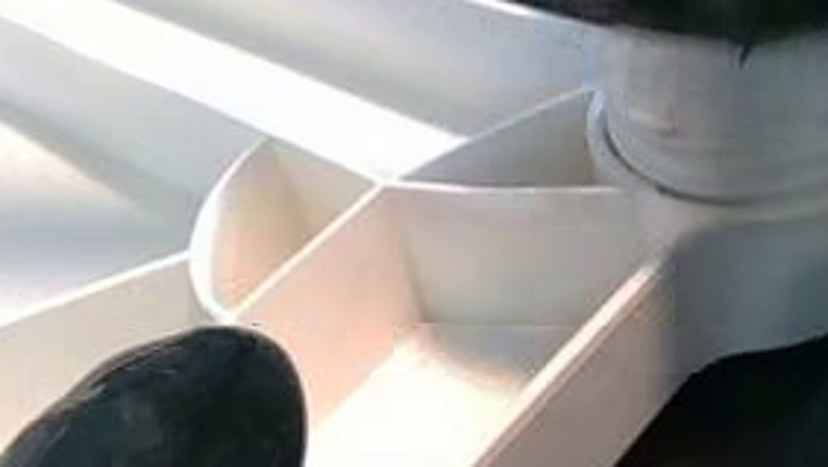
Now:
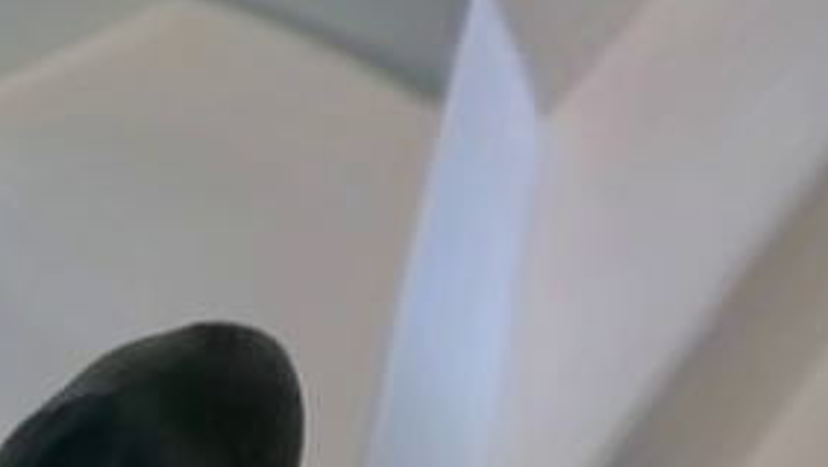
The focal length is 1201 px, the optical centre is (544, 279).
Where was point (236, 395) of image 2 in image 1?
on the gripper
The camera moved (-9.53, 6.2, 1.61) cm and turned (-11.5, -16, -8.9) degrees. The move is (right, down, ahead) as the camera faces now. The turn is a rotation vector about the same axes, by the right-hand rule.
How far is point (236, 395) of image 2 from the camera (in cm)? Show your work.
In image 1: it moves with the camera, so can't triangulate
Estimated depth ≈ 9.1 cm
